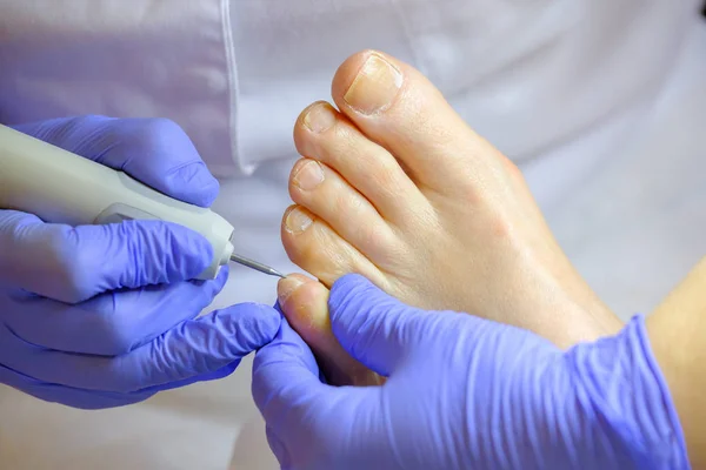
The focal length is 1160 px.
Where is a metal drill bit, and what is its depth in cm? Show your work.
Location: (255, 266)
Edges: (231, 256), (286, 276)
Apparent size = √((286 − 231)² + (276 − 256)²) = 59 px
Actual size ≈ 2.3 cm
Depth = focal length × actual size ÷ apparent size = 1160 × 2.3 ÷ 59 = 45.2 cm
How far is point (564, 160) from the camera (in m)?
0.596
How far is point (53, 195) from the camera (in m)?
0.430
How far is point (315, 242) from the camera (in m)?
0.502
